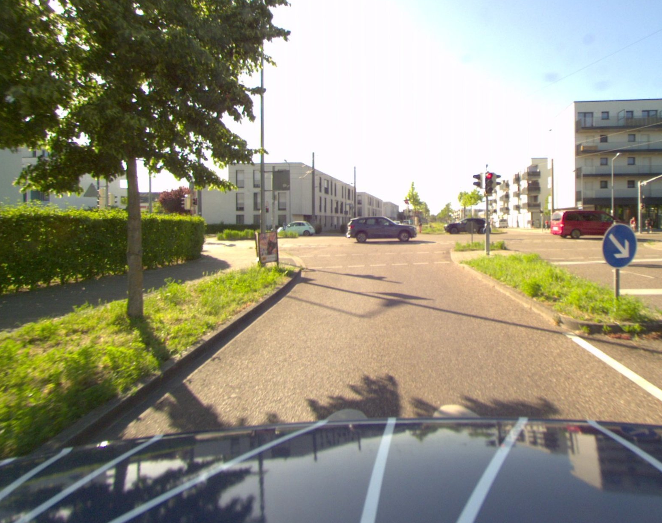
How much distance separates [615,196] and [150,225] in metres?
45.5

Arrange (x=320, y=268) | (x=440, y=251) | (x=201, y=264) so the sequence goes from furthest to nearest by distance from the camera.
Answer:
(x=440, y=251), (x=201, y=264), (x=320, y=268)

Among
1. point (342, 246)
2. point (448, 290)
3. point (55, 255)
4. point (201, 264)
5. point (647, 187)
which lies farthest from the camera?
point (647, 187)

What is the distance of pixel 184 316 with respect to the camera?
680cm

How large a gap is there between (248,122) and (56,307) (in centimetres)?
517

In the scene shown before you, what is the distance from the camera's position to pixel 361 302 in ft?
26.0

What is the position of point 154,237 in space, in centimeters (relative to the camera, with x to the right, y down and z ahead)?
(-487, -76, 1208)

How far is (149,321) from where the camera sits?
6458 mm

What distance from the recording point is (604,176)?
140 ft

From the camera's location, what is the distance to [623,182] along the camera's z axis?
4211 centimetres

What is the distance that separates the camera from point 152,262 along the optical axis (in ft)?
40.1

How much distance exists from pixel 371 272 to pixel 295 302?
4.00m

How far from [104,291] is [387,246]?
50.0ft

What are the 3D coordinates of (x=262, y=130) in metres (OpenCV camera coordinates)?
(-1.90, -3.86, 11.53)

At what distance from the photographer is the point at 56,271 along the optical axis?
366 inches

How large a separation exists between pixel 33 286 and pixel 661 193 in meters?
57.1

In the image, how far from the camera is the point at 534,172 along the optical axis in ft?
217

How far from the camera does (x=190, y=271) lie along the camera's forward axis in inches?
491

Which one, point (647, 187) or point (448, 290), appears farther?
point (647, 187)

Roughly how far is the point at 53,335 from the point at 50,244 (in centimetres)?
433

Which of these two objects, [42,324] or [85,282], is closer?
[42,324]

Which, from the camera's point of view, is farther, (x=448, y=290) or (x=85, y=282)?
(x=85, y=282)

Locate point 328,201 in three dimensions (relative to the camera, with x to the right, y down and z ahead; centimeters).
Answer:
(18, -958, 6172)
